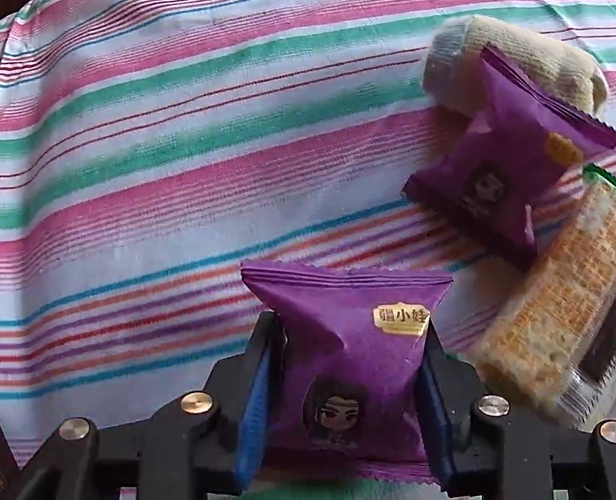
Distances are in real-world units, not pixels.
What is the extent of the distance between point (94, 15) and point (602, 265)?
11.77 inches

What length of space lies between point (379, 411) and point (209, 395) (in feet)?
0.127

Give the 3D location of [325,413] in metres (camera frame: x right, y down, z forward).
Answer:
(0.004, 0.039, 0.093)

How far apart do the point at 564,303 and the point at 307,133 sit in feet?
0.383

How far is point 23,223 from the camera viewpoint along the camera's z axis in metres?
0.162

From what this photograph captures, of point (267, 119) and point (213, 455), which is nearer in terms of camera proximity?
point (213, 455)

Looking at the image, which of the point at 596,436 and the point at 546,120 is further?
the point at 546,120

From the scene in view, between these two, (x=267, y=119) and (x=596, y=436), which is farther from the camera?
(x=267, y=119)

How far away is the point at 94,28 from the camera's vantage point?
20.3 cm

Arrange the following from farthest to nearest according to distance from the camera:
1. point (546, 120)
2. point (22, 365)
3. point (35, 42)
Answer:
1. point (35, 42)
2. point (22, 365)
3. point (546, 120)

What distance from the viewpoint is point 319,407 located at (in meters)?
0.093

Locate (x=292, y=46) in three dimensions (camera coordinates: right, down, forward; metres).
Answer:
(-0.009, -0.099, 0.186)

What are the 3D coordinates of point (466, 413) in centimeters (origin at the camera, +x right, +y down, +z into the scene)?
(3.2, 3.4, 7.6)

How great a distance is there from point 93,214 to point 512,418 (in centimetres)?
15.9

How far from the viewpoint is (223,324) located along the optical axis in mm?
134

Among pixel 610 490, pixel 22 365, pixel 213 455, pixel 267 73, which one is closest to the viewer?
pixel 610 490

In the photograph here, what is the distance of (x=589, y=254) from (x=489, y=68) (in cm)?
7.4

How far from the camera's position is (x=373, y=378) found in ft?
0.294

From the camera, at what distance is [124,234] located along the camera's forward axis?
5.85 inches

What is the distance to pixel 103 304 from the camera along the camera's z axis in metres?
0.137

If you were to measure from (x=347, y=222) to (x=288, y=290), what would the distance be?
2.08 inches

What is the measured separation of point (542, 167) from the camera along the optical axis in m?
0.114

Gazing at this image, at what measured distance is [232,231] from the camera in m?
0.148
